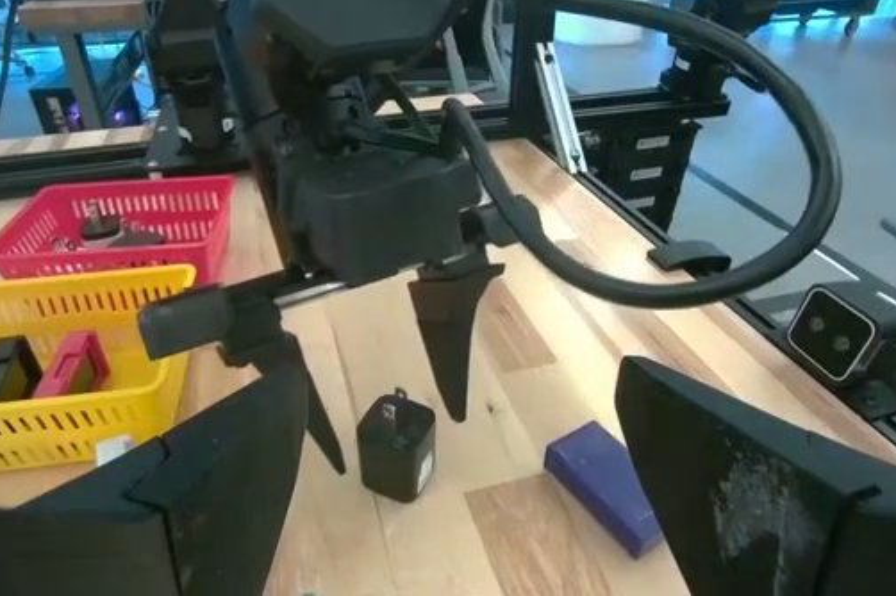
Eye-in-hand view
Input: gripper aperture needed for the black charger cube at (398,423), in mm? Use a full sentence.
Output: The span of the black charger cube at (398,423) from edge to edge is 37 millimeters.
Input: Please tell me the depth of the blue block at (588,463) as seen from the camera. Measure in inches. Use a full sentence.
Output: In this image, the depth of the blue block at (588,463) is roughly 11.1 inches.
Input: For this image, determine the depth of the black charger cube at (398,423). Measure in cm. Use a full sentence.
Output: The z-distance from the camera to the black charger cube at (398,423) is 27.7 centimeters.
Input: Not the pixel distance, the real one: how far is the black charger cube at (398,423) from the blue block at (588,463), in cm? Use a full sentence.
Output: The distance separating the black charger cube at (398,423) and the blue block at (588,463) is roughly 9.5 centimeters.
